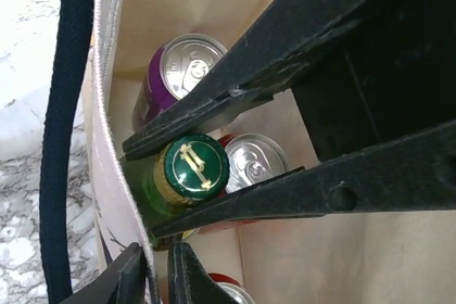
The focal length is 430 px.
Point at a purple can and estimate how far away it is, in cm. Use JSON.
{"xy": [187, 58], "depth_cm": 29.1}
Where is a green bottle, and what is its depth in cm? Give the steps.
Position in the image: (189, 172)
Endpoints: (167, 147), (193, 205)
Apparent size = √((193 − 167)² + (205 − 147)²) = 64 px
Real size ≈ 2.4 cm
Distance from the camera = focal length × real size ÷ apparent size = 430 × 2.4 ÷ 64 = 16.1 cm
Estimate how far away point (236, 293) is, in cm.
27.1
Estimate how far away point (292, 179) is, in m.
0.136
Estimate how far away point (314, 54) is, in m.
0.132
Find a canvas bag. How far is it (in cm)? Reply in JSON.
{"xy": [432, 266], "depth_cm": 25.1}
